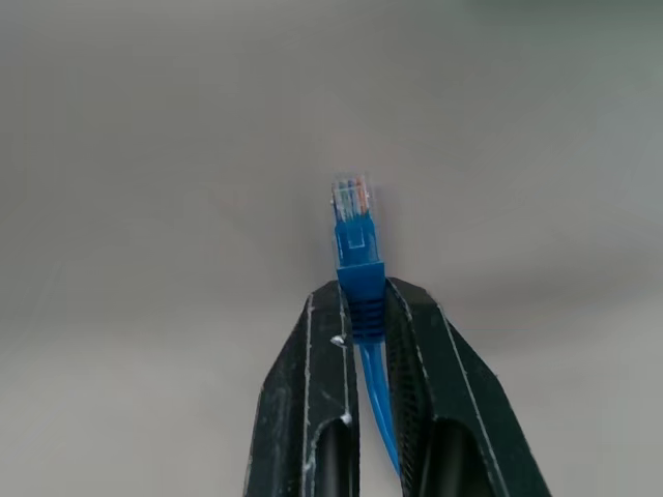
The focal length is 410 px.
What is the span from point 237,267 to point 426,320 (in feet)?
0.18

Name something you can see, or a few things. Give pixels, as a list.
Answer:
- blue cable [352, 233]

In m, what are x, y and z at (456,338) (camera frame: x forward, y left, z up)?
(0.071, -0.023, -0.016)

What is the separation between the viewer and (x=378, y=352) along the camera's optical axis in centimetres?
10.0

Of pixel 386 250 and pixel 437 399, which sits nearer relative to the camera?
pixel 437 399

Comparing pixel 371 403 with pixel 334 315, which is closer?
pixel 334 315

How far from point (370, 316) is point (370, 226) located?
0.02 metres

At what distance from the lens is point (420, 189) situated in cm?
10.9

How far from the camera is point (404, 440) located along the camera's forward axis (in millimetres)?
72

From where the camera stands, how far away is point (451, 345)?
70 millimetres

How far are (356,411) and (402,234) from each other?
0.06 metres

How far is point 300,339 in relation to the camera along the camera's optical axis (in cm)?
7.1

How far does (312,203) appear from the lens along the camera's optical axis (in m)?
0.11

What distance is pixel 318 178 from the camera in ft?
0.35

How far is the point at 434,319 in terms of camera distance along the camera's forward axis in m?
0.07

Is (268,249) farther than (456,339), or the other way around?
(268,249)

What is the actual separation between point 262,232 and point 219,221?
0.01 meters

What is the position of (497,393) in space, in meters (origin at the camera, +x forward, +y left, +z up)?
(0.063, -0.027, -0.023)
